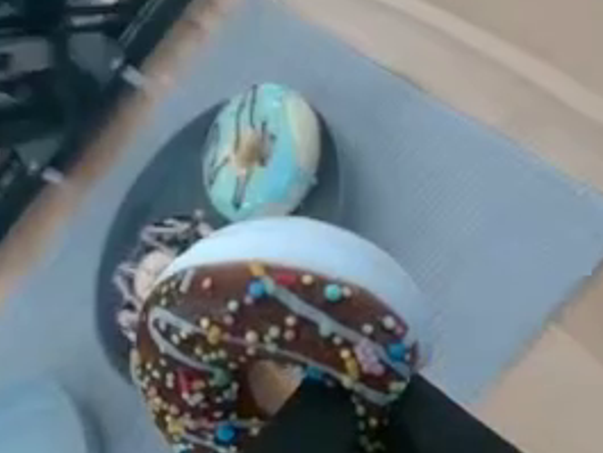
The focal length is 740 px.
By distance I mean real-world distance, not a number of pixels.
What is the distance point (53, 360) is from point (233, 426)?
0.452 metres

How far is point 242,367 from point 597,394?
0.739 feet

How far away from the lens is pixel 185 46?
0.590 metres

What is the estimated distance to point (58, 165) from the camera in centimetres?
63.2

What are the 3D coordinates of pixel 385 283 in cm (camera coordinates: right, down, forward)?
(1.1, 0.8, 9.7)

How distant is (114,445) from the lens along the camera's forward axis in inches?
17.36

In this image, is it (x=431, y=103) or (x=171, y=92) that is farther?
(x=171, y=92)

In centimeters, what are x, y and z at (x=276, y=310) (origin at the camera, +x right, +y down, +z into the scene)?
(-0.3, 1.1, 9.5)

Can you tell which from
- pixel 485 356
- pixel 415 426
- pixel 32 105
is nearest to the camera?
pixel 415 426

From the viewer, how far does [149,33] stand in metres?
0.617

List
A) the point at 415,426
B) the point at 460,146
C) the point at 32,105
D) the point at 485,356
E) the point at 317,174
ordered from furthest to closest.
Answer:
the point at 317,174
the point at 460,146
the point at 485,356
the point at 32,105
the point at 415,426

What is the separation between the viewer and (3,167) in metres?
0.675

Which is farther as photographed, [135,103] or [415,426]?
[135,103]

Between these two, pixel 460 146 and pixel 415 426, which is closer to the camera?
pixel 415 426

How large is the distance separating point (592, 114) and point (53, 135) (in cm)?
23.5

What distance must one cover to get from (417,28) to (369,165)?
89 millimetres

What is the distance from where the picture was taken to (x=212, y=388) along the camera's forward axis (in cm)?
10.4

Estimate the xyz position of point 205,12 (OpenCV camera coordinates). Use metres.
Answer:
(-0.075, -0.168, 0.594)

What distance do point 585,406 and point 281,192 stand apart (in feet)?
0.629

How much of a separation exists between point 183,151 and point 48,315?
0.167 meters

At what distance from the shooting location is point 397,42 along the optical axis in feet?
1.450

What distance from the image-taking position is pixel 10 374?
1.797ft

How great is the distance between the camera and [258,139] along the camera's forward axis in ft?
1.387
